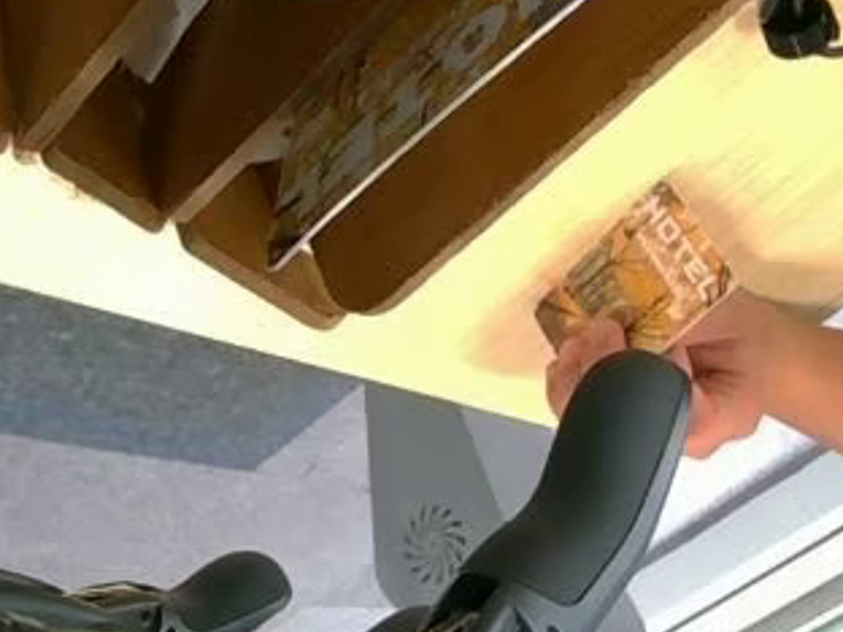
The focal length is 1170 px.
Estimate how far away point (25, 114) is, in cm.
16.6
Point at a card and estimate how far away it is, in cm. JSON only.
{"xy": [649, 276], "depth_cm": 44.7}
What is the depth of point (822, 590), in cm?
327.8
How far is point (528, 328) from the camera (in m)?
0.495
